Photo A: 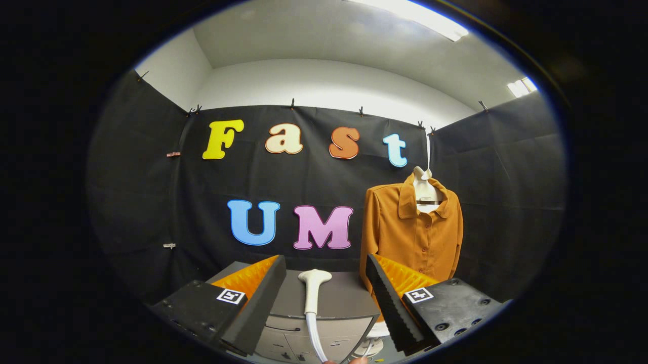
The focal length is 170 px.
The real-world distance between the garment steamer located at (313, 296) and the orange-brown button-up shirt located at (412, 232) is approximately 0.38 meters.
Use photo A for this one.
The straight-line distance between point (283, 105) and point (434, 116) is 1.47 meters.
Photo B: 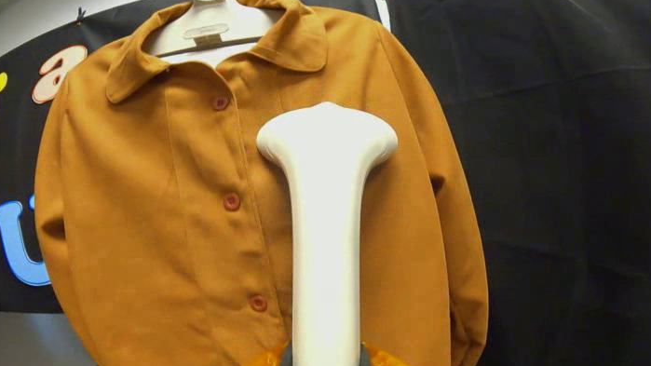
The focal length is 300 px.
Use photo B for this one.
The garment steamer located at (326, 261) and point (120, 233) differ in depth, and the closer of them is the garment steamer located at (326, 261).
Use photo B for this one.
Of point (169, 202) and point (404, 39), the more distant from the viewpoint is point (404, 39).
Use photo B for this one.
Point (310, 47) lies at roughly 0.28 meters from the camera.
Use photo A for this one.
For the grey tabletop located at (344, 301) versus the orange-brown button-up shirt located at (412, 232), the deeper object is the orange-brown button-up shirt.
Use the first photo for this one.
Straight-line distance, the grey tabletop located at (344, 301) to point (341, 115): 1.21 meters.
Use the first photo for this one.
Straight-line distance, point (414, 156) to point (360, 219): 0.75 meters.
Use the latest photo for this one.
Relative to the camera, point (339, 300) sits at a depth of 0.12 meters.
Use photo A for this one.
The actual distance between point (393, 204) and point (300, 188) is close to 0.61 meters.
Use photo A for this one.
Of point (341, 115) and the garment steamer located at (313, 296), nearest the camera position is the garment steamer located at (313, 296).
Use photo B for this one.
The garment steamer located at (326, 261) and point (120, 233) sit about 0.21 meters from each other.
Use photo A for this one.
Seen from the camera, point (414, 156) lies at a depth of 1.20 meters.
